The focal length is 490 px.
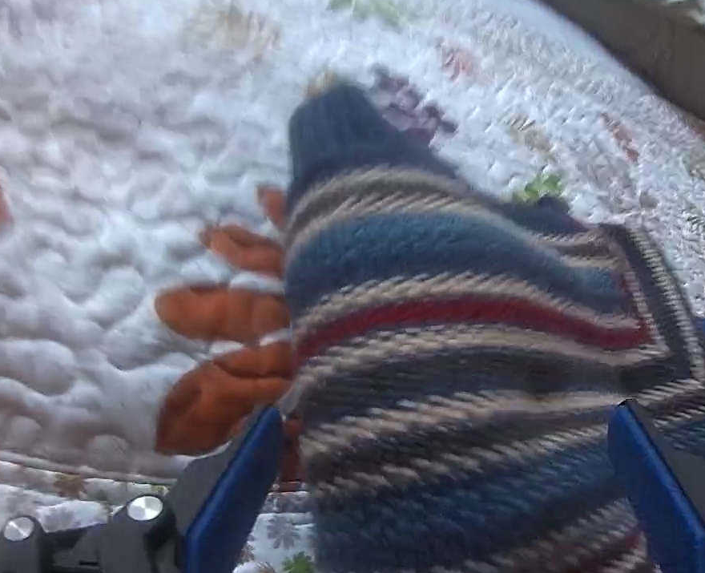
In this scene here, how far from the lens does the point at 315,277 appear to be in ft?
0.534

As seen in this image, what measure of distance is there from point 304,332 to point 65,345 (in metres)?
0.095

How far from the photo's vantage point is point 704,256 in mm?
498

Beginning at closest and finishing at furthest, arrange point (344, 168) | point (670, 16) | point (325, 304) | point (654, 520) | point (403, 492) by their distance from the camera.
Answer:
1. point (654, 520)
2. point (403, 492)
3. point (325, 304)
4. point (344, 168)
5. point (670, 16)

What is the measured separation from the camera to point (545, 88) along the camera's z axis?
535 millimetres

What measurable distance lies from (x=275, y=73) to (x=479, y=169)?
0.164 m

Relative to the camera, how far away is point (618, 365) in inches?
7.95

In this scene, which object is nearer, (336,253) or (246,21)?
(336,253)

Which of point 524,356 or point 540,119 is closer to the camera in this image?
point 524,356

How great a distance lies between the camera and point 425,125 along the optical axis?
0.351 meters

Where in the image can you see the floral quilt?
(45,48)

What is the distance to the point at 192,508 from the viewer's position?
8.2cm

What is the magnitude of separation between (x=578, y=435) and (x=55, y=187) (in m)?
0.238

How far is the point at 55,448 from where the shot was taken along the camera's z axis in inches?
5.73

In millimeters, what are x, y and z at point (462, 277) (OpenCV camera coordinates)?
(38, -3, 167)

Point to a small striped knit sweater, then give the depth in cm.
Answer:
(463, 369), 14.7 cm

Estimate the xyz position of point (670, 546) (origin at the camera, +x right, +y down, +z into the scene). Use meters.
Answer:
(0.058, 0.051, 0.069)

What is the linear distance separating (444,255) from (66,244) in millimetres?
153

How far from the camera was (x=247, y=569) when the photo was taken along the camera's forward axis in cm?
15.7
